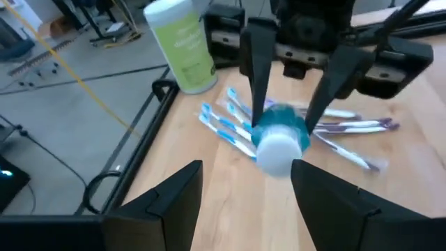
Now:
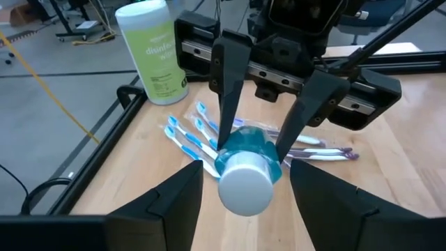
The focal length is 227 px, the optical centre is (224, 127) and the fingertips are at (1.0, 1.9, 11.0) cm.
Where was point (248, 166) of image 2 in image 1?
[281, 137]
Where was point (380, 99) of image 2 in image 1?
[410, 66]
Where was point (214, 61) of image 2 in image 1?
[242, 48]
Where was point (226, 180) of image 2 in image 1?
[262, 151]
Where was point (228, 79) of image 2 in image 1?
[257, 63]
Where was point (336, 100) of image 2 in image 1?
[362, 72]
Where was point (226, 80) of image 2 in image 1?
[254, 64]
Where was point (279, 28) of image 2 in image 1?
[302, 7]
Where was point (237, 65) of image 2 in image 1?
[265, 49]
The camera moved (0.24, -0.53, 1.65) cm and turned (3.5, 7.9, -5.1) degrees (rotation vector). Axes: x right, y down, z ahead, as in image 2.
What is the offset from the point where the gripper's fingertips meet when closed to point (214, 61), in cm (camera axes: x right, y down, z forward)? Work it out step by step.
In image 1: (242, 48)
Lens distortion: small
Corrected for the turn = (242, 48) rotated by (-3.5, -7.9, 5.1) degrees = (217, 64)
Shift in x = 217 - 214 = 3 px, too small to triangulate
Estimated depth ≈ 18.5 cm
Right of the camera = (x - centre x) × depth / focal length = (214 - 224) × 18.5 / 227 = -0.8 cm
Down from the camera = (y - centre y) × depth / focal length = (61 - 127) × 18.5 / 227 = -5.4 cm
From the fingertips = (right, down, depth) - fingertips = (-0.8, -5.4, 18.5) - (1.0, 1.9, 11.0) = (-1.8, -7.3, 7.5) cm
Between the fingers? no
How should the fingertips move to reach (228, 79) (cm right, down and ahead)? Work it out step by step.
In image 1: (257, 63)
Lens distortion: small
Corrected for the turn = (257, 63) rotated by (-3.5, -7.9, 5.1) degrees = (230, 80)
Shift in x = 230 - 228 = 2 px, too small to triangulate
Estimated depth ≈ 16.5 cm
Right of the camera = (x - centre x) × depth / focal length = (228 - 224) × 16.5 / 227 = 0.3 cm
Down from the camera = (y - centre y) × depth / focal length = (79 - 127) × 16.5 / 227 = -3.5 cm
From the fingertips = (right, down, depth) - fingertips = (0.3, -3.5, 16.5) - (1.0, 1.9, 11.0) = (-0.7, -5.4, 5.5) cm
Between the fingers? no
